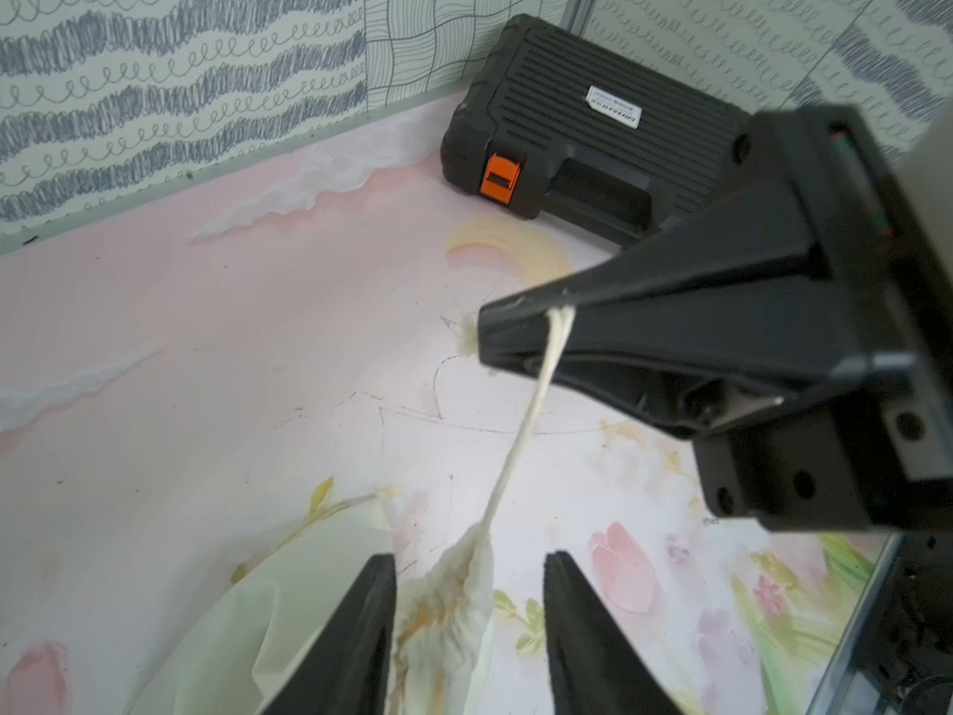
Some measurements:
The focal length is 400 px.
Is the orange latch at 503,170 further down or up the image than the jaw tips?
In the image, the orange latch at 503,170 appears further up.
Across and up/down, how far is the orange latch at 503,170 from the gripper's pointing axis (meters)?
It's 0.04 m right and 0.05 m up in the gripper's frame.
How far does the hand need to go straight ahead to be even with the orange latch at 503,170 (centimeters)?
It's 42 cm.
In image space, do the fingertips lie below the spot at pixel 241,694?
No.
